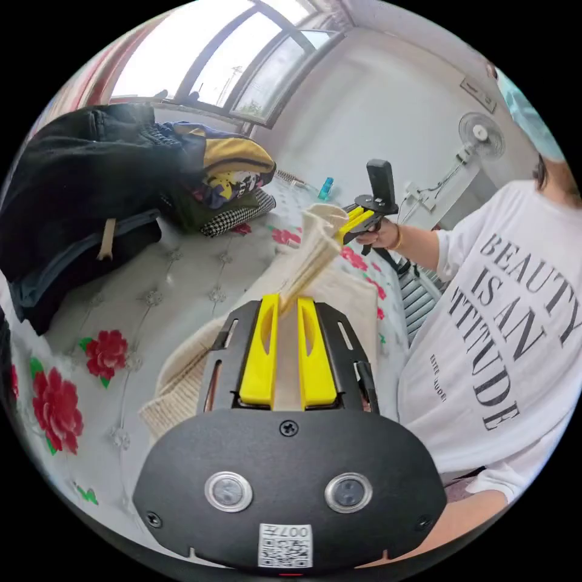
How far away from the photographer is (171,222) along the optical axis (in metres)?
0.455

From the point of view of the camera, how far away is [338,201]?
197.7 cm

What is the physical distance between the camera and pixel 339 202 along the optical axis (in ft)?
6.493

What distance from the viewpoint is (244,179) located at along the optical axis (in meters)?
0.442

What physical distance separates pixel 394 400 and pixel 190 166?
843mm

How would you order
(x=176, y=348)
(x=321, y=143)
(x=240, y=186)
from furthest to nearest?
1. (x=321, y=143)
2. (x=240, y=186)
3. (x=176, y=348)

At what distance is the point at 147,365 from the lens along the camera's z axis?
22.6 centimetres

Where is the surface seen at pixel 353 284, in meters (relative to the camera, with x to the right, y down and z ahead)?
(0.212, -0.043, 0.593)

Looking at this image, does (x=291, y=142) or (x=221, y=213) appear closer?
(x=221, y=213)

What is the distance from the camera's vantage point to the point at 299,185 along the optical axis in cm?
183.6

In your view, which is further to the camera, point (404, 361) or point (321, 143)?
point (321, 143)

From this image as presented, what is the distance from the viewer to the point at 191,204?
16.37 inches

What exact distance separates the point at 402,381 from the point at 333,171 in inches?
88.53

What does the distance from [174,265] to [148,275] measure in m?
0.078

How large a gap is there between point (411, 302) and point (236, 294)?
2.374m

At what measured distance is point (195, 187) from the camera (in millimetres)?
390

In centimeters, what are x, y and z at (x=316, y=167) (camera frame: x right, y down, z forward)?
(27.6, -162.3, 178.5)

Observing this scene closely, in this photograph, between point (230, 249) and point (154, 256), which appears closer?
point (154, 256)

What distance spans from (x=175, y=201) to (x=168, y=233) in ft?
0.345

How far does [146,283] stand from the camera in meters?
0.315

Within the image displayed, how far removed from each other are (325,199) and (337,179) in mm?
321

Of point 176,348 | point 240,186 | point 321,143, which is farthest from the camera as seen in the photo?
point 321,143

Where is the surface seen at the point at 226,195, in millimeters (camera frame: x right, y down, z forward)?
(-190, -281, 408)
